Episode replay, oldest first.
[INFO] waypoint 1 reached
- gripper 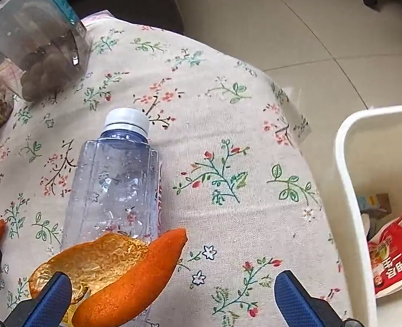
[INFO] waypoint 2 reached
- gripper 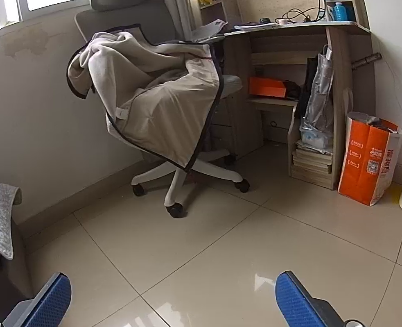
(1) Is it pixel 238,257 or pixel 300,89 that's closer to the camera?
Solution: pixel 238,257
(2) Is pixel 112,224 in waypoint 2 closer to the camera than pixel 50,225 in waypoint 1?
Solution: No.
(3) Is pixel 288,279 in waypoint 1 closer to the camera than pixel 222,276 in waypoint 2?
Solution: Yes.
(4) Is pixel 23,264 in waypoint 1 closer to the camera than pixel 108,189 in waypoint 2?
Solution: Yes.
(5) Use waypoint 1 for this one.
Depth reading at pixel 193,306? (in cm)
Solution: 14.0
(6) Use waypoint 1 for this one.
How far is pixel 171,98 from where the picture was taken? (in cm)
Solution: 20.6
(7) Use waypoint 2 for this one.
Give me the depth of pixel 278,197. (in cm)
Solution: 103.6
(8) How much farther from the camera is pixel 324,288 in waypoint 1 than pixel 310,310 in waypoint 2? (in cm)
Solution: 5.5
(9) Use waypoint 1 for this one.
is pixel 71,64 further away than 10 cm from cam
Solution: Yes.
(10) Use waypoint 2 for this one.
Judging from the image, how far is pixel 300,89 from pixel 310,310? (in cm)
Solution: 136.8
